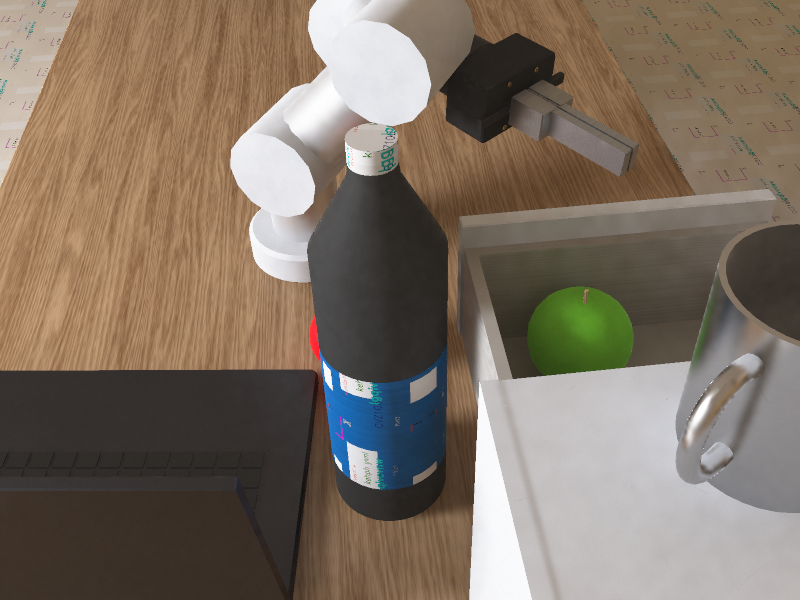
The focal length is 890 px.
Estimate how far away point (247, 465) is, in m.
0.701
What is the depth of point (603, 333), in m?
0.558
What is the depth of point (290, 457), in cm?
70.7
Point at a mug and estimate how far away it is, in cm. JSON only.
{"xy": [759, 359], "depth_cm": 34.9}
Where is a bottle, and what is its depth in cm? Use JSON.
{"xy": [382, 332], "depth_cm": 54.0}
